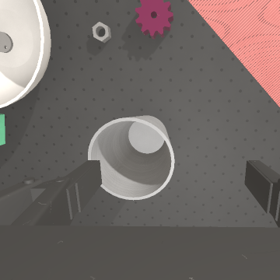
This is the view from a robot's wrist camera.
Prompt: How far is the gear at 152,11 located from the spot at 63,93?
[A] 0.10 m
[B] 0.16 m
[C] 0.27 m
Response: B

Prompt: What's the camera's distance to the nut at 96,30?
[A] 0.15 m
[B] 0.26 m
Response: B

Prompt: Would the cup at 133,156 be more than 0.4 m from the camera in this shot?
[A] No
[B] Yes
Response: A

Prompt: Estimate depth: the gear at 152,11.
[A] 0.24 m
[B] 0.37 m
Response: A

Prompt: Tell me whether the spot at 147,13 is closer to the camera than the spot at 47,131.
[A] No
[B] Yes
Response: B

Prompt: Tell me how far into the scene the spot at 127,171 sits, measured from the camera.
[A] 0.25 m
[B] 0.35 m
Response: A

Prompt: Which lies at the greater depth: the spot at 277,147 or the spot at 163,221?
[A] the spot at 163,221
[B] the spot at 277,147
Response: A

